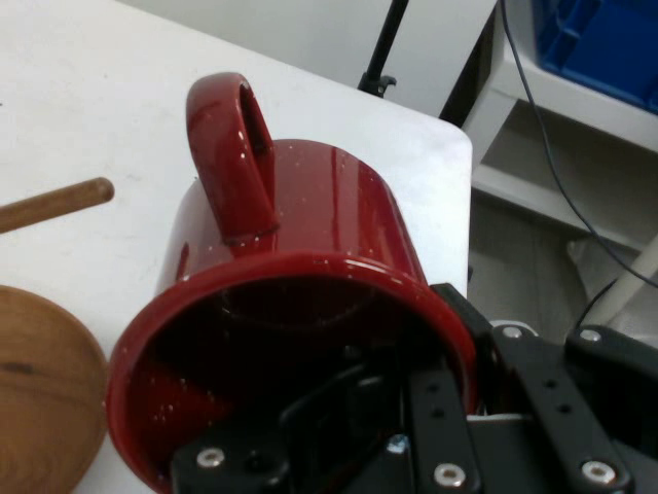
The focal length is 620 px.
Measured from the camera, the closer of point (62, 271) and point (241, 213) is point (241, 213).
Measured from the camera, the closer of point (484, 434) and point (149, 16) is point (484, 434).
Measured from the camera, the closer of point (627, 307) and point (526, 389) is point (526, 389).
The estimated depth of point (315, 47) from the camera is 40 inches.
